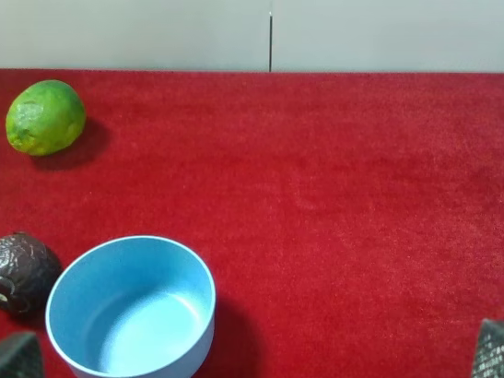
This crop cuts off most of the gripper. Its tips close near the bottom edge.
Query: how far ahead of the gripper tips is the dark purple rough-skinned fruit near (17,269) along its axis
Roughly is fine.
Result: 0.27 meters in the pointing direction.
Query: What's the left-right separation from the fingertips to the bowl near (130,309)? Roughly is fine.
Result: Roughly 0.08 meters left.
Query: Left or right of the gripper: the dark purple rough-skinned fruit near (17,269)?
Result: Left, I think.
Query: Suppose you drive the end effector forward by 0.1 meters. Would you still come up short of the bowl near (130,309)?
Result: yes
